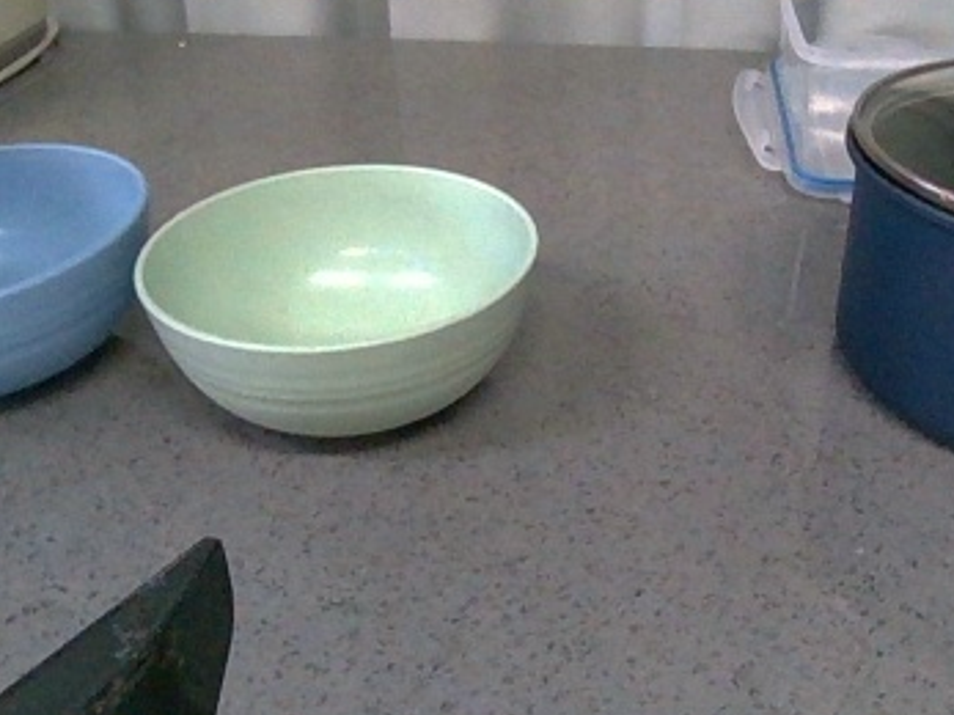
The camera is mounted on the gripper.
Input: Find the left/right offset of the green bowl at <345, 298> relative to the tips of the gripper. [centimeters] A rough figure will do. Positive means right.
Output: -10
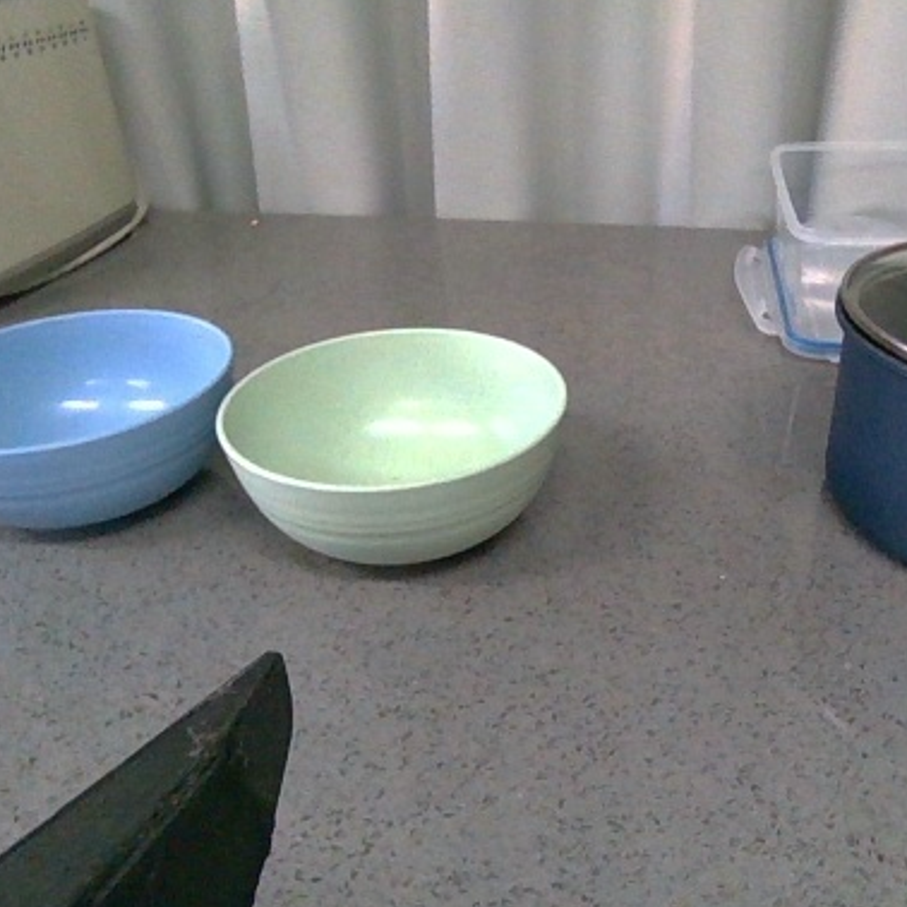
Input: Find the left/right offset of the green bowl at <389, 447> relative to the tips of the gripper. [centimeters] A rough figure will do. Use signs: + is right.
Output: -10
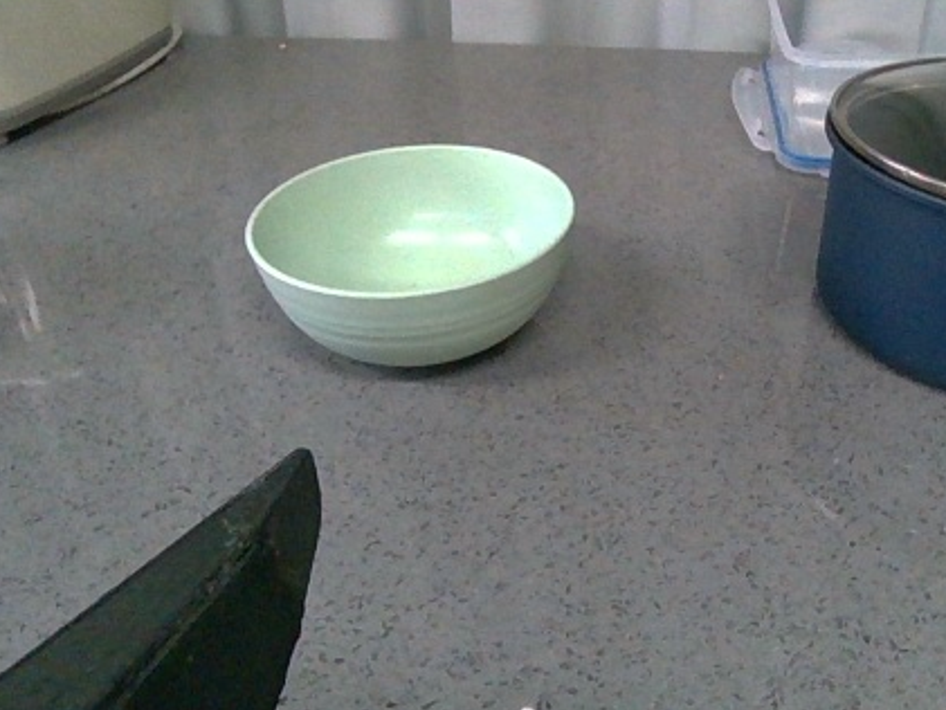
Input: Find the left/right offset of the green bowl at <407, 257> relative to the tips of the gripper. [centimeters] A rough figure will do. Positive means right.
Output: -10
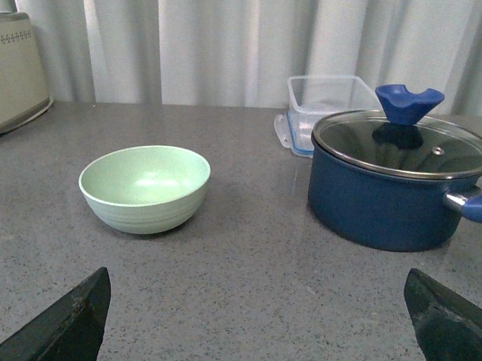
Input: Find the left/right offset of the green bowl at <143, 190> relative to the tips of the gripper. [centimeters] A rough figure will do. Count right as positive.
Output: -10
